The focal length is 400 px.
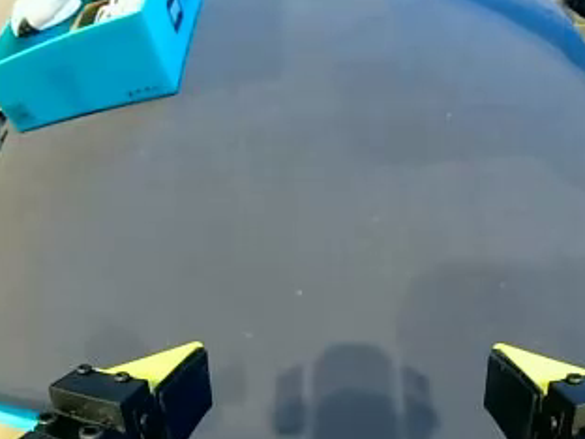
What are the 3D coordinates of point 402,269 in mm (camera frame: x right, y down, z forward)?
(100, 46, 353)

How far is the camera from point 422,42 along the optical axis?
1.618 ft

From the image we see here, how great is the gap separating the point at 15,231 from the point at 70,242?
0.372ft

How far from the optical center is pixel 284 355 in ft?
1.09

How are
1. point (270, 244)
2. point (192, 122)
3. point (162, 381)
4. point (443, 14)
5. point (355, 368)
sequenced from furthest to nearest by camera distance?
point (443, 14)
point (192, 122)
point (270, 244)
point (355, 368)
point (162, 381)

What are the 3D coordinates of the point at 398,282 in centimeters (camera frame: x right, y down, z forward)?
(9.5, 5.8, 34.8)

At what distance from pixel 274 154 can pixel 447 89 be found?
229 mm

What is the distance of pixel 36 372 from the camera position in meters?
0.35

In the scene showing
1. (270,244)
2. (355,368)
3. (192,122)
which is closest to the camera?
(355,368)

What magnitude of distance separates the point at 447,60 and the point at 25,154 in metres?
0.63

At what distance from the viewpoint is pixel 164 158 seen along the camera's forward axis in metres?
0.45

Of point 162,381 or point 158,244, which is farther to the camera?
point 158,244

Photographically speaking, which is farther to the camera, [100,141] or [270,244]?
[100,141]

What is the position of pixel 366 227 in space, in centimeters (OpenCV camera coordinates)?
(7.1, 0.8, 37.8)

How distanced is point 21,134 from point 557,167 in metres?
0.77

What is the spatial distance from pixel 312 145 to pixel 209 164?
0.387 feet

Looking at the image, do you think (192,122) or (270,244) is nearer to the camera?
(270,244)

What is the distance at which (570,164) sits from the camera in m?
0.38

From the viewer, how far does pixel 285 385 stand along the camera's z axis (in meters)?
0.32

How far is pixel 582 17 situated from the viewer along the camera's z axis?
1.62 m

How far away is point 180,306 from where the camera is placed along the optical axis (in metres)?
0.37

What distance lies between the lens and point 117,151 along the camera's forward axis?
473mm

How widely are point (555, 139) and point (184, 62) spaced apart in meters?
0.51
